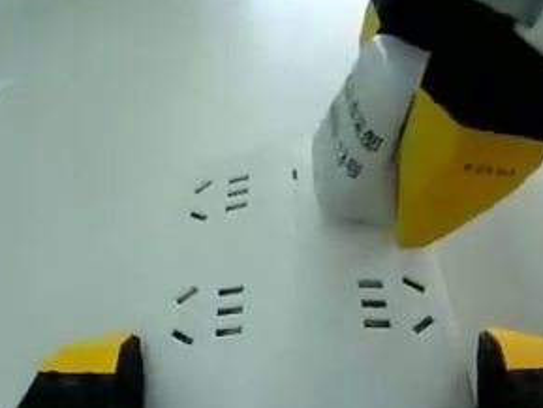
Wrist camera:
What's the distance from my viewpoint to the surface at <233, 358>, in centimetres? 10.6
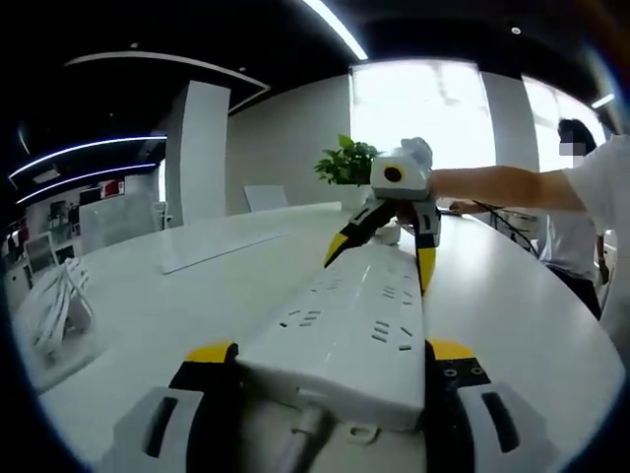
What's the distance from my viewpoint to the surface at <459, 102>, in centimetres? 157.7
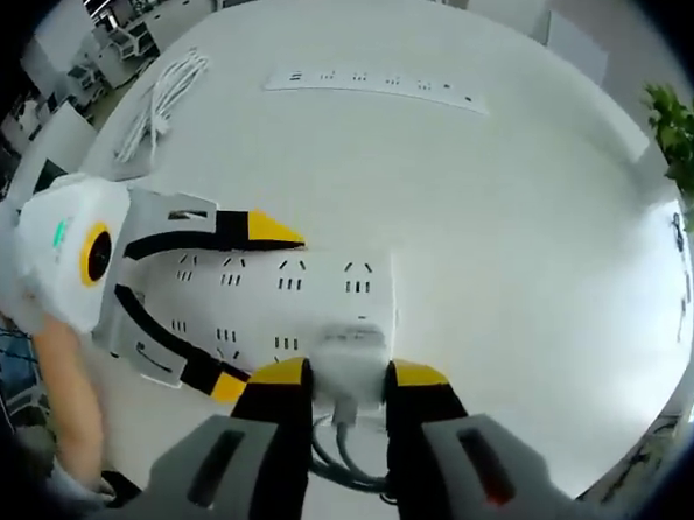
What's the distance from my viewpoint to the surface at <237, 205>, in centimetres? 21.4
